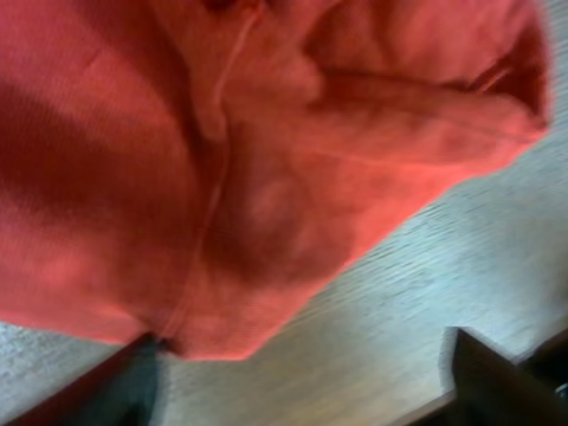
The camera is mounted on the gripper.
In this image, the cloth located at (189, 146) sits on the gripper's left.
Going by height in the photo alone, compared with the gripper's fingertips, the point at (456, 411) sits lower.
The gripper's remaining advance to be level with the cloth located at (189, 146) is 0.02m.
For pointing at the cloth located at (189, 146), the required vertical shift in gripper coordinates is up.
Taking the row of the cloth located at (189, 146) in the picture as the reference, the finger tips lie below it.
